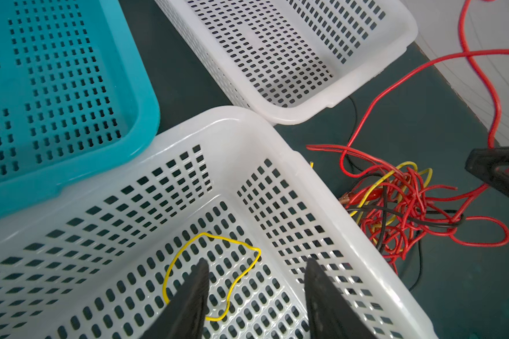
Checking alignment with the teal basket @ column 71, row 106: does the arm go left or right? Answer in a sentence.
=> With respect to the fingers, the teal basket @ column 71, row 106 is located on the left.
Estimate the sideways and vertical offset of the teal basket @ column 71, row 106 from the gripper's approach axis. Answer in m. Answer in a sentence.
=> The alignment correction needed for the teal basket @ column 71, row 106 in the end effector's frame is 0.207 m left and 0.040 m up.
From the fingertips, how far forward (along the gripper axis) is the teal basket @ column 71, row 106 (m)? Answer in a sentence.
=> Along the gripper's pointing direction, the teal basket @ column 71, row 106 lies ahead of the fingertips by 0.164 m.
